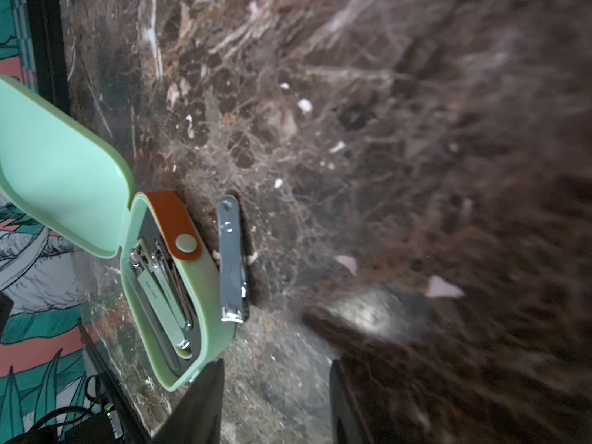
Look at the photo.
Give me the depth of the loose clipper located at <231, 261>. Give it in meters. Reply in plain English. -> About 0.121 meters from the camera.
depth check: pixel <182, 318> beyond pixel <244, 290>? Yes or no? -> yes
Which has the larger distance to the camera, pixel <43, 180> or pixel <58, 113>? Reply in plain English. -> pixel <43, 180>
What's the depth of pixel <284, 245> in this frame? Give it in meters. Reply in plain English. -> About 0.107 meters.
